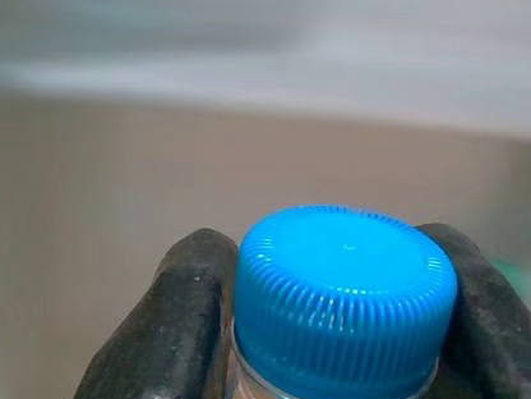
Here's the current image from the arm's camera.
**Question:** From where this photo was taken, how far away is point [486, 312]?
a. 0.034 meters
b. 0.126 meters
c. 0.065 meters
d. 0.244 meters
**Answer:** c.

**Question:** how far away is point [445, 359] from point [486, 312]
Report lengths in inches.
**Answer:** 0.4 inches

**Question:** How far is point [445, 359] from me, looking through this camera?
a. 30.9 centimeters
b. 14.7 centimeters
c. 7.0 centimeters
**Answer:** c.

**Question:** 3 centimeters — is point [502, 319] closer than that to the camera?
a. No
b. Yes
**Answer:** a.

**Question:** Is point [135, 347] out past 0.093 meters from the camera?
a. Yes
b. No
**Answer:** b.

